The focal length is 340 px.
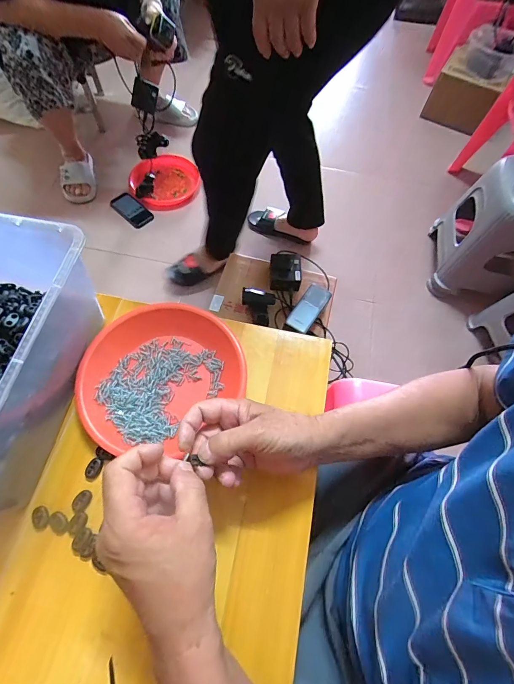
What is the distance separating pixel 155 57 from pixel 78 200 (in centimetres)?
52.4

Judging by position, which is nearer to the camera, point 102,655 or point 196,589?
point 196,589

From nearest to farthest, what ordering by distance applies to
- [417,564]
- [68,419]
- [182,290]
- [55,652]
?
[417,564], [55,652], [68,419], [182,290]

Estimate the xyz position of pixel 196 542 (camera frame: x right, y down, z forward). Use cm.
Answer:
(-4.3, 14.0, 23.7)

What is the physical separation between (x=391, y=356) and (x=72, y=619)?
1.087 metres

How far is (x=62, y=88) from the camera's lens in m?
0.952

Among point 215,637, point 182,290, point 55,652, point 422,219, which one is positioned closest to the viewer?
point 215,637

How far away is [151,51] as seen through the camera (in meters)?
0.995

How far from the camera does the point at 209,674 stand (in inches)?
8.45

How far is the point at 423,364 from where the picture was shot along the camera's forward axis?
1146 millimetres

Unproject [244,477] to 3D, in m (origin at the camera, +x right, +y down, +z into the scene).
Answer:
(-0.014, 0.154, 0.385)

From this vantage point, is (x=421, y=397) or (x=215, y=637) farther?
(x=421, y=397)

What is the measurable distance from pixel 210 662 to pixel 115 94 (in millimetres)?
1902

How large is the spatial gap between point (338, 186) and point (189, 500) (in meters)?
1.360

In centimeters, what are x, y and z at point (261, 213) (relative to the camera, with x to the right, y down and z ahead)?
(1.4, -44.5, 117.5)

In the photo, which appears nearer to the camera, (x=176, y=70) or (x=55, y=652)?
(x=55, y=652)

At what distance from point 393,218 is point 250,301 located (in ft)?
3.425

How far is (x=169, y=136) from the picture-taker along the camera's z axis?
1.451m

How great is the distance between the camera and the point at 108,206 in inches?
47.42

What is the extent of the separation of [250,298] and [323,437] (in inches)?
18.86

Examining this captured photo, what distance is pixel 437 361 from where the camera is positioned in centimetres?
113.2

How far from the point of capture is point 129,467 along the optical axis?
25.7cm

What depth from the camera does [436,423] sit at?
37.0 centimetres
